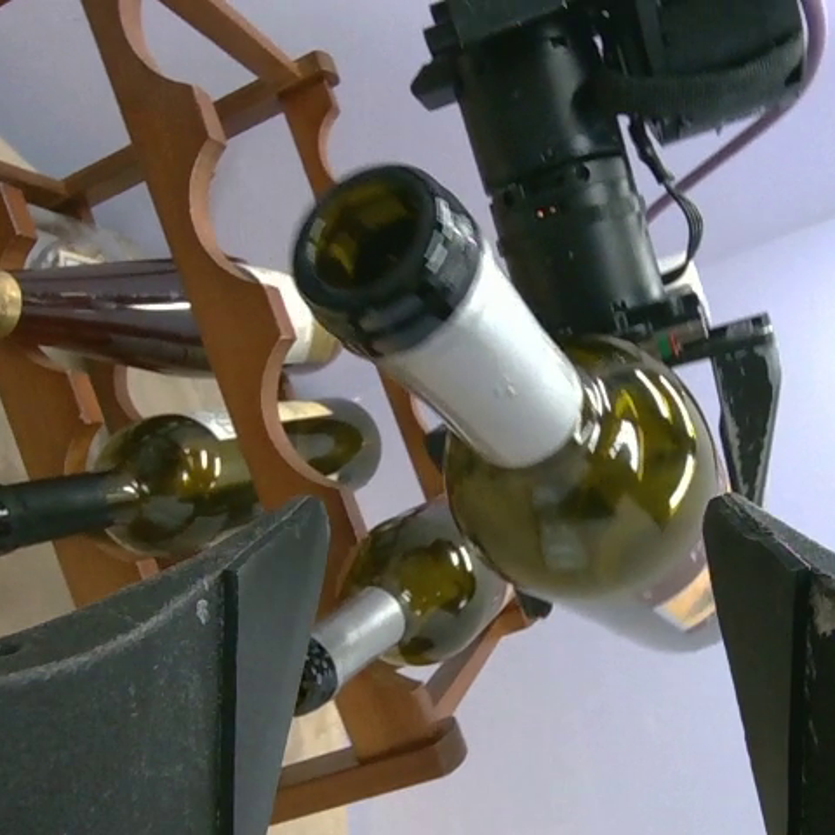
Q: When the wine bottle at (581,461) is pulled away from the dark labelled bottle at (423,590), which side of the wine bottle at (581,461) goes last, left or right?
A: left
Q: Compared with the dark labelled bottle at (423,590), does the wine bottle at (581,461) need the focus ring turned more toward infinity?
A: no
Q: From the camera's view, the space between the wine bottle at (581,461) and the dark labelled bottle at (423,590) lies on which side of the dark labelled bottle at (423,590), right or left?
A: right
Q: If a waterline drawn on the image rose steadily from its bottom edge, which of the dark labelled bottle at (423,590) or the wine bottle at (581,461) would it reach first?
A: the dark labelled bottle
